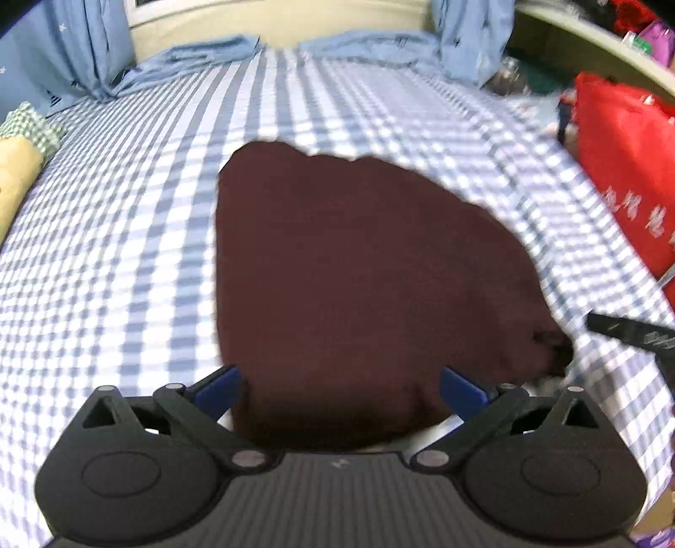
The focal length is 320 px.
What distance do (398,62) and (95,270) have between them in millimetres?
1018

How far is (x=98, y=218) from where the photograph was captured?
1.223 ft

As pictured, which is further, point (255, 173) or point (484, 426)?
point (255, 173)

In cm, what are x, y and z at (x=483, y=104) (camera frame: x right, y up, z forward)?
(38.8, 51.8, 69.9)

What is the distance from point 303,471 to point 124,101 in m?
1.109

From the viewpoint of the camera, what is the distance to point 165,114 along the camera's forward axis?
0.579m

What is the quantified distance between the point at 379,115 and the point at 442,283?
46.7cm

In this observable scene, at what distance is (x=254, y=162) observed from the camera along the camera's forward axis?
33.4 cm

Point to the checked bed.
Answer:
(127, 211)

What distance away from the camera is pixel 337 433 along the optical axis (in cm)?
20.4

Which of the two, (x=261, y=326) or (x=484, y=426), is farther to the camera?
(x=261, y=326)

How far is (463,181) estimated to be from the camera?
46.1 centimetres

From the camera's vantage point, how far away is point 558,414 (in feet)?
0.227

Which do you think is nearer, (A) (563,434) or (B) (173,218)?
(A) (563,434)

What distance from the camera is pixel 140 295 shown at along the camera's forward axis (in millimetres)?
305

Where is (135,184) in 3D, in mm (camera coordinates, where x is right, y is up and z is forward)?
(-347, 178, 419)

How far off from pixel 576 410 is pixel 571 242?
1.509 feet

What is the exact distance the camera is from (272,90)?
0.639m

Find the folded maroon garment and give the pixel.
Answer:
(359, 274)
